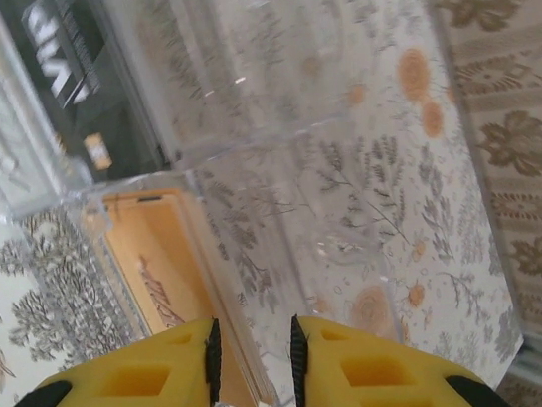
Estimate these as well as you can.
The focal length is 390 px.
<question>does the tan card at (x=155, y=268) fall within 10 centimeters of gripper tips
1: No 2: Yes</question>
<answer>2</answer>
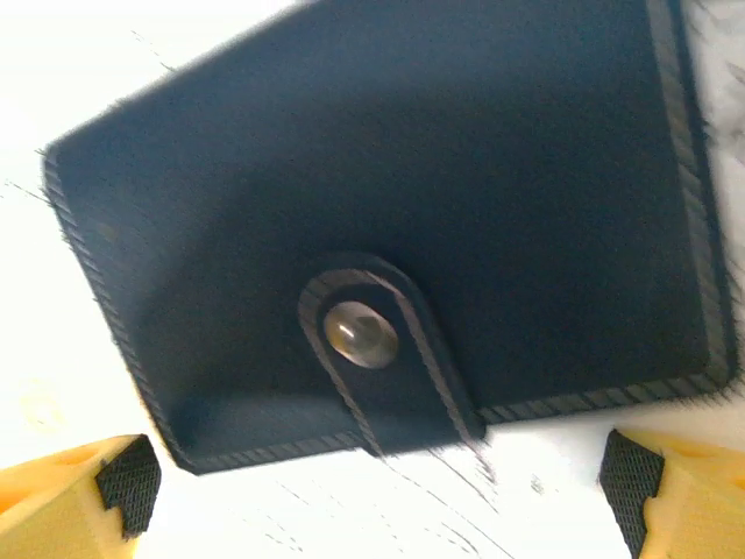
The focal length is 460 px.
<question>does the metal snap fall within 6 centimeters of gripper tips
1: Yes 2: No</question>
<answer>1</answer>
